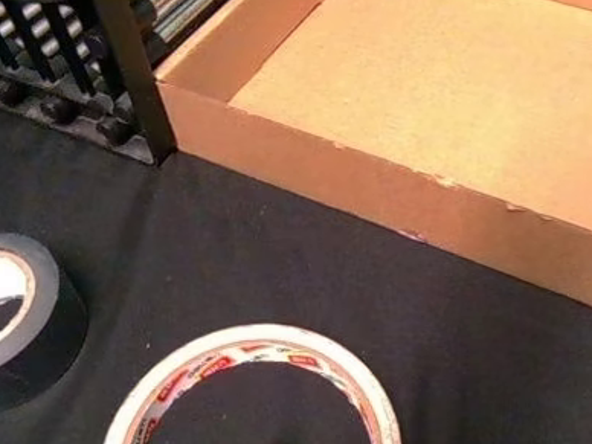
Query: Tell me which of the point at column 302, row 246 and the point at column 580, row 78 is more distant from the lens. Reply in plain English.
Result: For the point at column 302, row 246 versus the point at column 580, row 78, the deeper object is the point at column 580, row 78.
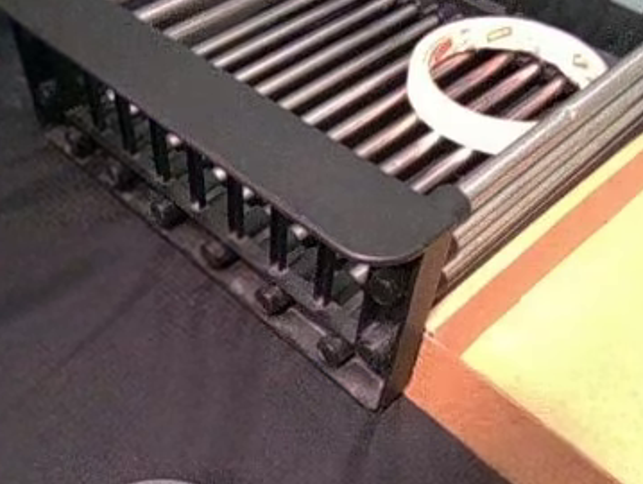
Query: Tell me which of the point at column 8, row 81 and the point at column 427, row 413 is more distant from the lens. Reply in plain English.
Result: For the point at column 8, row 81 versus the point at column 427, row 413, the deeper object is the point at column 8, row 81.
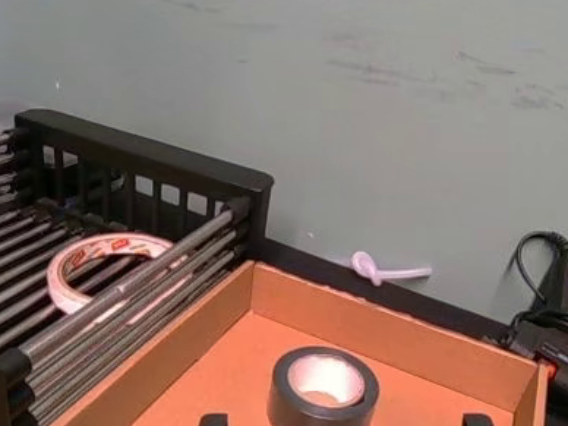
Query: Tell me which of the point at column 454, row 221 and the point at column 103, row 10 is more distant from the lens. Reply in plain English.
Result: For the point at column 454, row 221 versus the point at column 103, row 10, the deeper object is the point at column 103, row 10.
